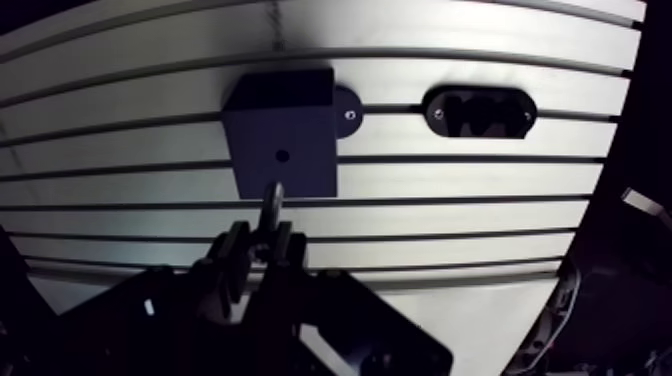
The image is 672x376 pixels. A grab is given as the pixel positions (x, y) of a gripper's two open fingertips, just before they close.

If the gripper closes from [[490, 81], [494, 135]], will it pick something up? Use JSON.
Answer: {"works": true}

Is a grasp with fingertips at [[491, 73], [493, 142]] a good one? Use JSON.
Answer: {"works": true}

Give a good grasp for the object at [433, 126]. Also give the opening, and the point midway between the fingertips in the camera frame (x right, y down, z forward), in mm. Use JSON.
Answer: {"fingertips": [[480, 72], [481, 142]], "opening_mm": 66, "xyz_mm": [125, -75, 299]}

